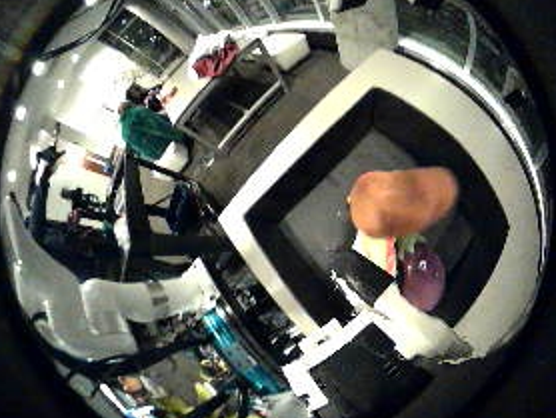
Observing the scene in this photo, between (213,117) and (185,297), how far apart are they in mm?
2064

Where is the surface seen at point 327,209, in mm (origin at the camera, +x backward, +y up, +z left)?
(-345, -1, -115)

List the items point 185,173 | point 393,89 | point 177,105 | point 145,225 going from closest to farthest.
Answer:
point 393,89 → point 145,225 → point 177,105 → point 185,173

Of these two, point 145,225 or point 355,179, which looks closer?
point 355,179

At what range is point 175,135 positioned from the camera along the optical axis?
148.1 cm

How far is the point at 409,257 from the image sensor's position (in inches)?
8.48

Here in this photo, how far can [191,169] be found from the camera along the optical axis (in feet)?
5.445

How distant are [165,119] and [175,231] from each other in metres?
1.411

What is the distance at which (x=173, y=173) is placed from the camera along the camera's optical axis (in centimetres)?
102.4

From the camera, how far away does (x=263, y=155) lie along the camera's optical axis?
125.8cm

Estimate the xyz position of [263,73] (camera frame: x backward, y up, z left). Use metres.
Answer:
(-1.469, 1.736, 0.187)

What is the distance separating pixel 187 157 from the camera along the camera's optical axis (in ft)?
5.374

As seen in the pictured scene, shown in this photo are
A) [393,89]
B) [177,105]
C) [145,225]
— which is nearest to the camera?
[393,89]

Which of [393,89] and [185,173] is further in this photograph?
[185,173]

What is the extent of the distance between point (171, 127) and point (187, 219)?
119.8 cm

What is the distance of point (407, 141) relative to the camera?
0.248 m

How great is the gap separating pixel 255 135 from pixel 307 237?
1.287 m

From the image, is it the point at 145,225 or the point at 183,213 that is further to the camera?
the point at 183,213

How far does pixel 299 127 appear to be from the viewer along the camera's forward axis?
413mm

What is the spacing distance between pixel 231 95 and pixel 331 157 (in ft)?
6.725

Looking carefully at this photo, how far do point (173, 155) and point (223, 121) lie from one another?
2.370 ft

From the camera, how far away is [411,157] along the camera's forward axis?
27.0cm

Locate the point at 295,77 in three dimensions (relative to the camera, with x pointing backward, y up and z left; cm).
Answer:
(-128.3, 144.4, -19.4)
